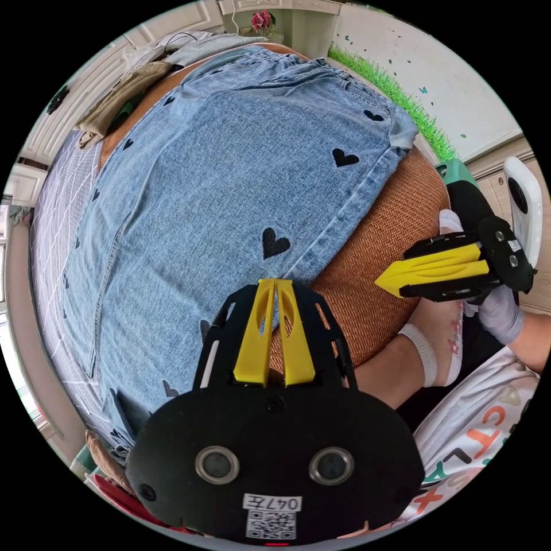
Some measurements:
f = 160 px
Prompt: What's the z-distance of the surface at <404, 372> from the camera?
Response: From the lens, the surface at <404, 372> is about 28.5cm away.

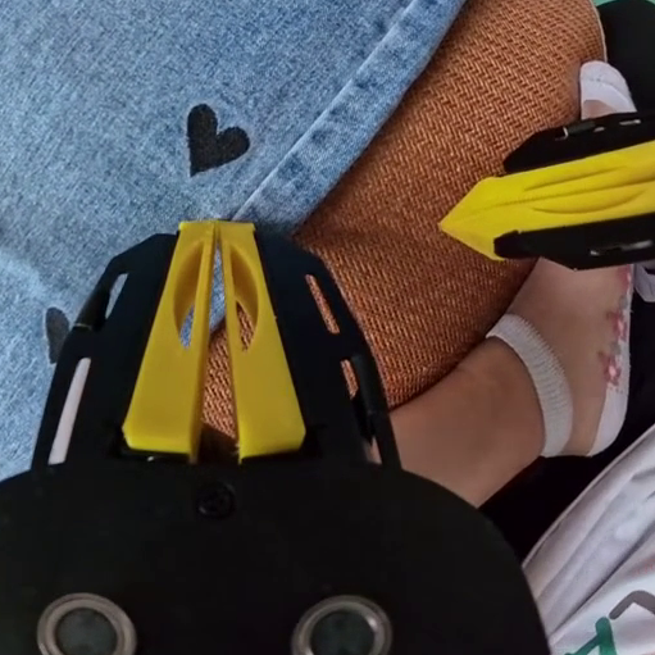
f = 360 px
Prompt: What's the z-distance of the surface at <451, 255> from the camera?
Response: From the lens, the surface at <451, 255> is about 40.9cm away.

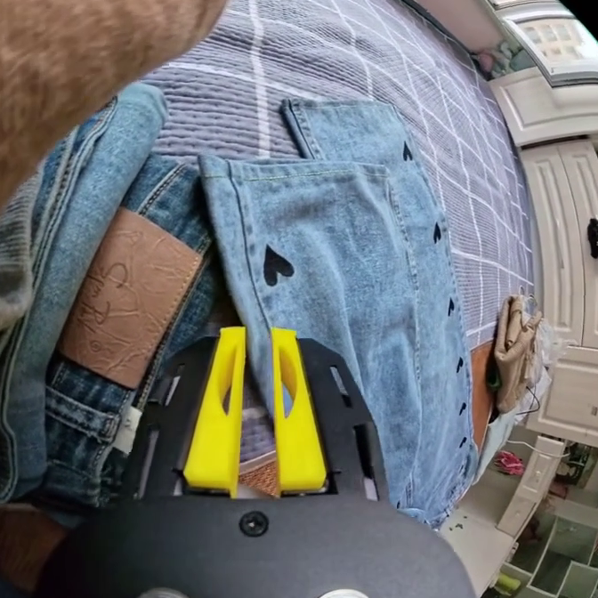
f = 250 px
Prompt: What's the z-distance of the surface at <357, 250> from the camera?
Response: From the lens, the surface at <357, 250> is about 54.1cm away.

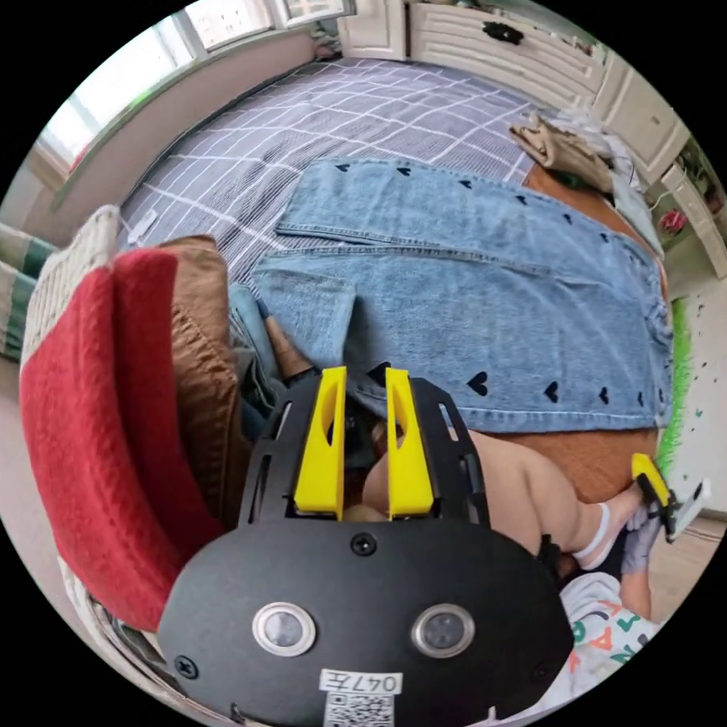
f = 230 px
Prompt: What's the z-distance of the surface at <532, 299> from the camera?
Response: From the lens, the surface at <532, 299> is about 61.0cm away.

